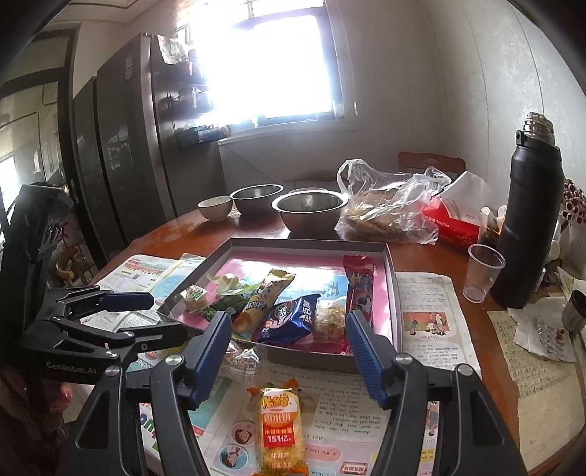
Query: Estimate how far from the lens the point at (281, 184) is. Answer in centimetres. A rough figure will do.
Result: 144 centimetres.
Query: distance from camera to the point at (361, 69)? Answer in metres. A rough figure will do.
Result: 0.94 metres.
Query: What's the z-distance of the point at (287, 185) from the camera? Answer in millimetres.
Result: 1424 millimetres.
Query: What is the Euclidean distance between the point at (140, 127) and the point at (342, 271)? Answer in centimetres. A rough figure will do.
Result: 109 centimetres.
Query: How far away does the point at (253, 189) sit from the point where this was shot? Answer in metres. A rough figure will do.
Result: 0.74 metres.
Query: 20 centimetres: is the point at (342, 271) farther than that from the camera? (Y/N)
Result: Y.
